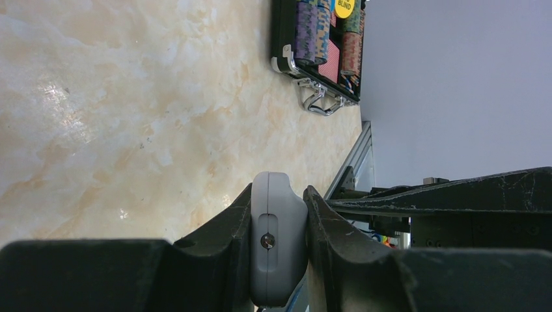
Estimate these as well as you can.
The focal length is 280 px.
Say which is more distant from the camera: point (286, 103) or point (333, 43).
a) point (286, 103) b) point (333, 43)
b) point (333, 43)
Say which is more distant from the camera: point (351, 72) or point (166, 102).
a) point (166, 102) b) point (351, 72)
b) point (351, 72)
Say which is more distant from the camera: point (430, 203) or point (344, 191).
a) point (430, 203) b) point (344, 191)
b) point (344, 191)
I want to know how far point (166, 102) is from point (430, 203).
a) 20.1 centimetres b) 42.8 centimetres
a) 20.1 centimetres
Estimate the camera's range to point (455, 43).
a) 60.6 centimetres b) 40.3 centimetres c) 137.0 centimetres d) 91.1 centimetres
a) 60.6 centimetres
